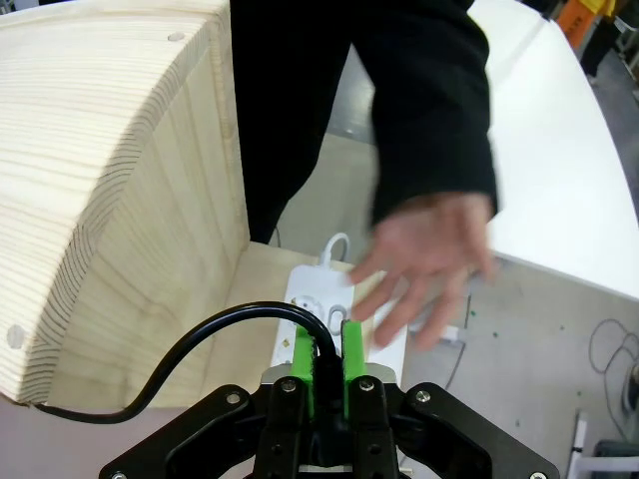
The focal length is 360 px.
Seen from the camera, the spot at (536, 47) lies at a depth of 89.3 cm.
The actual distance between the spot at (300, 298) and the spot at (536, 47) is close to 113.5 cm.
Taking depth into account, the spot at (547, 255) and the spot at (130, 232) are 63.7 cm apart.
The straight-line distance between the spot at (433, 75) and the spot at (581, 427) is 180.3 cm.
